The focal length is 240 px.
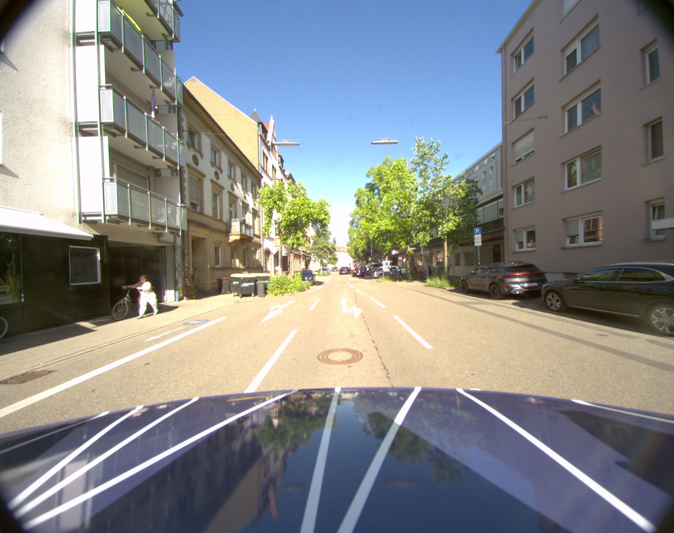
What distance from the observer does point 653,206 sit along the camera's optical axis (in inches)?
331

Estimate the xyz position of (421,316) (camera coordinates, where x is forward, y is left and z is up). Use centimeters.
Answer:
(773, -270, -155)

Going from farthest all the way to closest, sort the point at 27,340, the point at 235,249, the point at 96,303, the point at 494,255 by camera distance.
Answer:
1. the point at 494,255
2. the point at 235,249
3. the point at 96,303
4. the point at 27,340

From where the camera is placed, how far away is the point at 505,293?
32.0ft

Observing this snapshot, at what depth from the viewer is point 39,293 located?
21.1 feet

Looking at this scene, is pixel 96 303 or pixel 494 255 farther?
pixel 494 255

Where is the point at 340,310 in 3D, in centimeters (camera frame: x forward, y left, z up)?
(927, -9, -160)

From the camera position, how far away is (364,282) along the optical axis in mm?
24336

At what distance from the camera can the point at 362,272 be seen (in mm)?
35155

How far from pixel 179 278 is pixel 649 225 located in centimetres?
1963

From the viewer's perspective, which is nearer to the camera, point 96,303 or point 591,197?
point 96,303

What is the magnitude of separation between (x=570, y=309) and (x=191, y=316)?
12.7m

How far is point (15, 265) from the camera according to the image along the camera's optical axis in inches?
232

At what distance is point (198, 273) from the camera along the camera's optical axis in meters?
14.3

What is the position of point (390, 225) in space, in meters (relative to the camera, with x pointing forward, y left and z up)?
(21.85, -4.83, 4.02)

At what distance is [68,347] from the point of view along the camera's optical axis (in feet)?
18.6

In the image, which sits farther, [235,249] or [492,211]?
[492,211]

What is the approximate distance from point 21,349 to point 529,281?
15.3 metres

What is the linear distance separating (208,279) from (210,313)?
5.35m

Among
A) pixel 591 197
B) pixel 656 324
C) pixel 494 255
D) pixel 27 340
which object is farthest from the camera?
pixel 494 255

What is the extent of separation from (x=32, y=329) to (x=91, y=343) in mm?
1914

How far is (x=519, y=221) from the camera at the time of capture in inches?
573

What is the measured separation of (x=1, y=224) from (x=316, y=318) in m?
7.50
